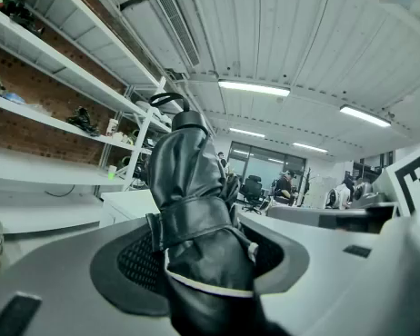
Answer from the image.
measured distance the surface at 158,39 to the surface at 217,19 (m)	0.88
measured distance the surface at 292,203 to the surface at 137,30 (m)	3.61
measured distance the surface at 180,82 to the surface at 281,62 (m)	1.99
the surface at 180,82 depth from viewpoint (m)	2.51
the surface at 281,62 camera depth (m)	1.71
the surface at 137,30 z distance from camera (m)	1.18
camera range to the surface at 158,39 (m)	1.36
